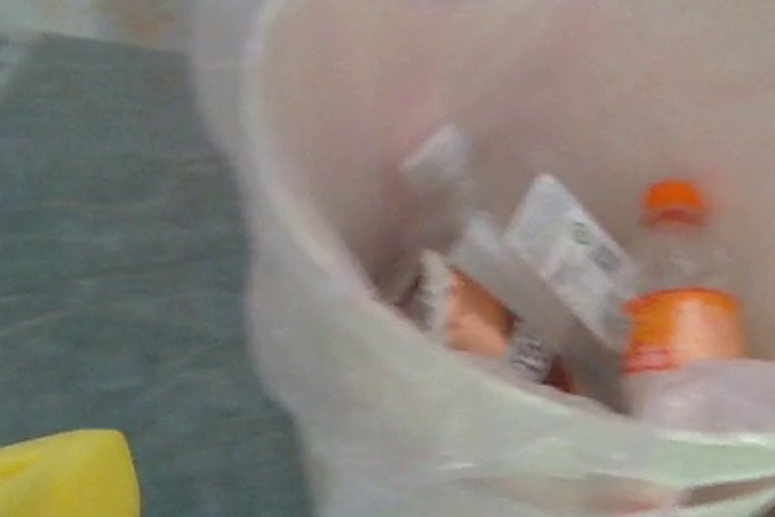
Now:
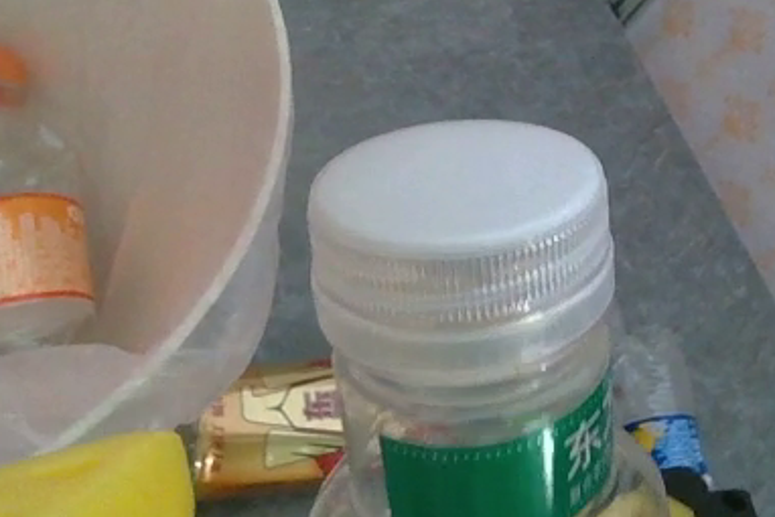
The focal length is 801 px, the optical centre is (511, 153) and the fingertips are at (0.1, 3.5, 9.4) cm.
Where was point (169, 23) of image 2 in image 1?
out of view
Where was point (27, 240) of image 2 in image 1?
[714, 324]
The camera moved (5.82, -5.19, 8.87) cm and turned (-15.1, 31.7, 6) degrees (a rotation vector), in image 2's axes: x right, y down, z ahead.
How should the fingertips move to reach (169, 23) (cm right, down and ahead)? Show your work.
In image 1: out of view, so can't triangulate
Depth ≈ 26.7 cm
Right of the camera = (x - centre x) * depth / focal length = (169 - 511) * 26.7 / 801 = -11.4 cm
Down from the camera = (y - centre y) * depth / focal length = (23 - 153) * 26.7 / 801 = -4.3 cm
Offset = (right, down, depth) - fingertips = (-11.4, -4.3, 26.7) - (0.1, 3.5, 9.4) = (-11.5, -7.8, 17.3) cm
Between the fingers? no
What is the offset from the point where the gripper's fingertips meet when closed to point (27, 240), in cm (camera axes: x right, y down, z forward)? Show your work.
In image 1: (714, 324)
Lens distortion: small
Without the rotation = (714, 324) rotated by (15.1, -31.7, -6) degrees = (263, 108)
Shift in x = 263 - 27 = 236 px
Pixels from centre = 263 - 511 = -248 px
Depth = (focal length * move right - pixels from centre * move ahead) / shift = (801 * 5.82 - (-248) * 8.87) / 236 = (4661.82 - (-2199.76)) / 236 = 6861.58 / 236 = 29.1 cm
Right of the camera ≈ -17.8 cm
Down from the camera ≈ 3.2 cm
Offset = (right, down, depth) - fingertips = (-17.8, 3.2, 29.1) - (0.1, 3.5, 9.4) = (-17.9, -0.3, 19.7) cm
Between the fingers? no
